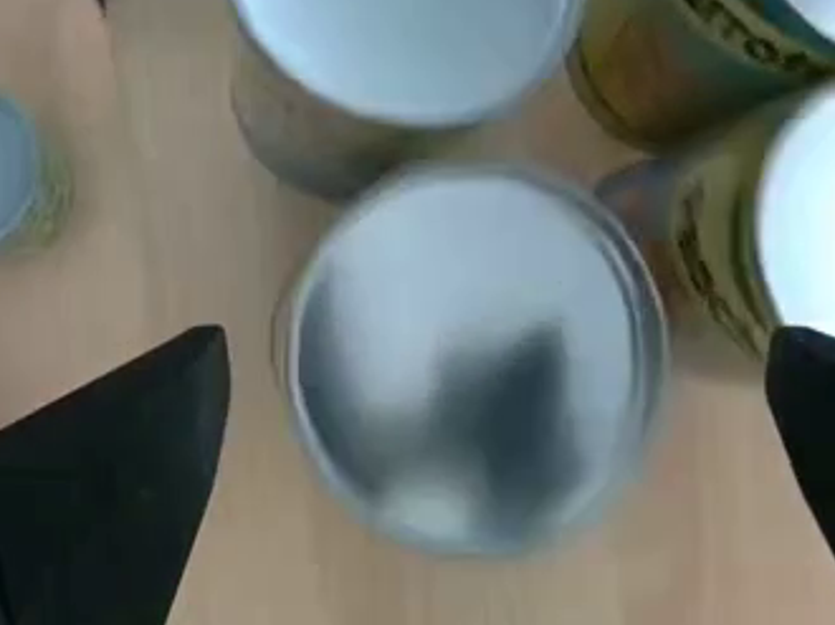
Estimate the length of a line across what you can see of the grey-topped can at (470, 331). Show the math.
Physical span ≈ 7.0 cm
Edge pixels: (470, 168), (470, 552)
Apparent span = 552 - 168 = 384 px
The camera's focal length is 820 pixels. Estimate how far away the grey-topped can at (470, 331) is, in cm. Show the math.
Distance = focal length · physical span / apparent span = 820 · 7.0 / 384 = 14.9 cm
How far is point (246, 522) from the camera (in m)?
0.220
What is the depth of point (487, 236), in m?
0.156
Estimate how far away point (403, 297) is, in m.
0.152
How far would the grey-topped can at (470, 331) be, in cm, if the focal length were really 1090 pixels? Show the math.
Distance = focal length · physical span / apparent span = 1090 · 7.0 / 384 = 19.9 cm
